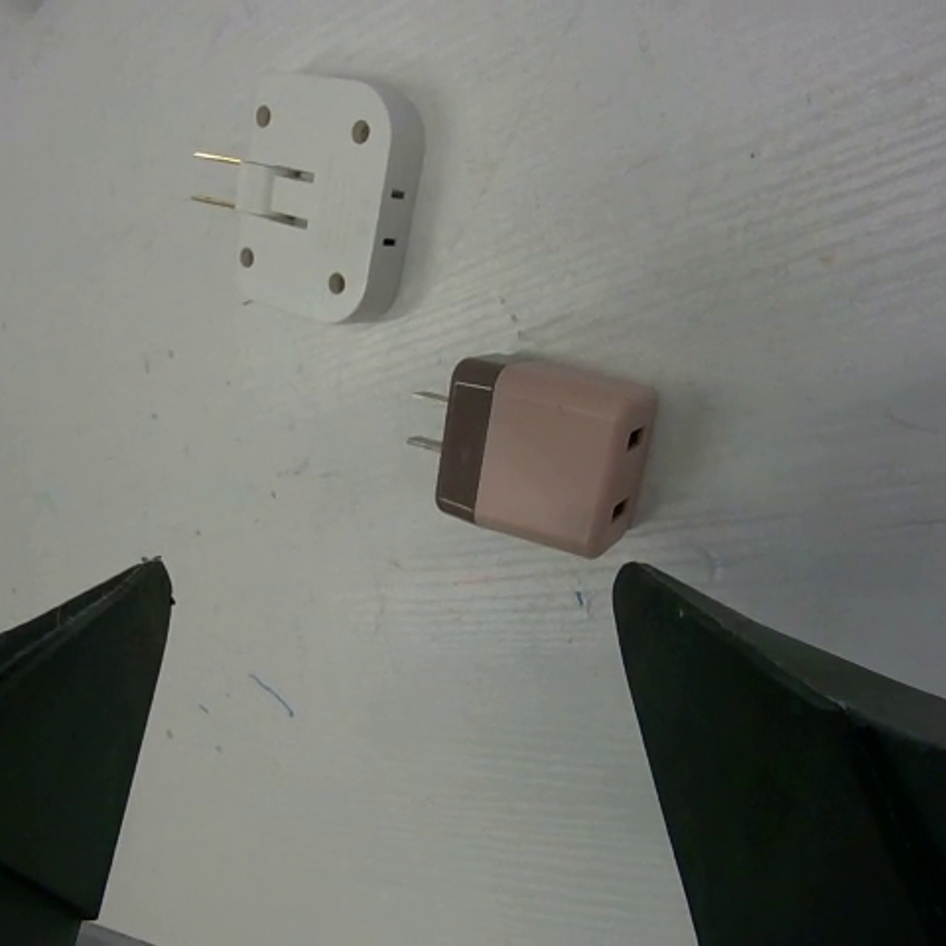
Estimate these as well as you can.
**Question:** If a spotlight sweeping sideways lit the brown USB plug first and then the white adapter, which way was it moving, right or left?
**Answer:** left

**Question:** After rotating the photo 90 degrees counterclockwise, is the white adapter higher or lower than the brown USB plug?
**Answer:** lower

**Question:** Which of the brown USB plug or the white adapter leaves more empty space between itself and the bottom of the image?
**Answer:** the white adapter

